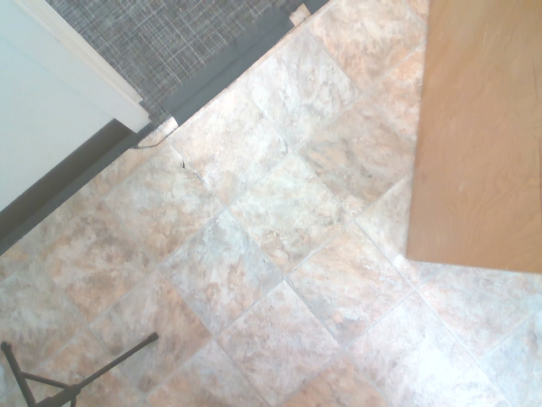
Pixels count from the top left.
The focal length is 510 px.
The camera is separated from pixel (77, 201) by 1147 millimeters.
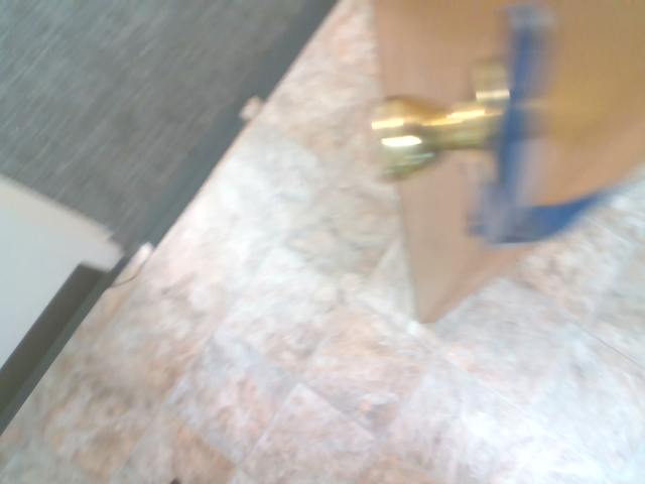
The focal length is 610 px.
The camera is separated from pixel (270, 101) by 1329 millimeters.
